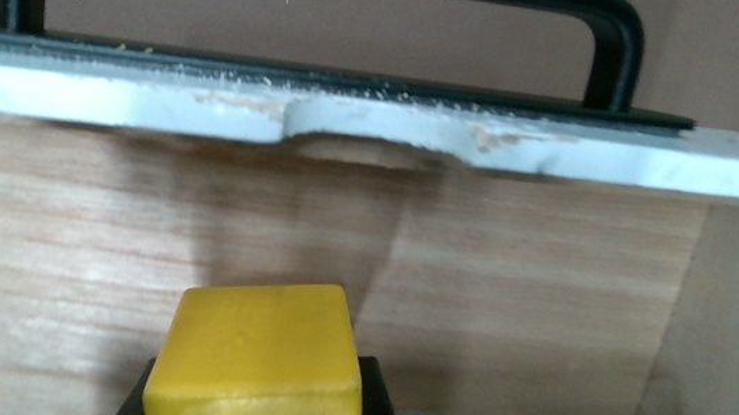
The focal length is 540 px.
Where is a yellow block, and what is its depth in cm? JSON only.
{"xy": [253, 389], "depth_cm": 11.9}
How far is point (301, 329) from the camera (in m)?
0.140
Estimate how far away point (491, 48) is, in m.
0.286
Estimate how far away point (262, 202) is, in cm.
17.3
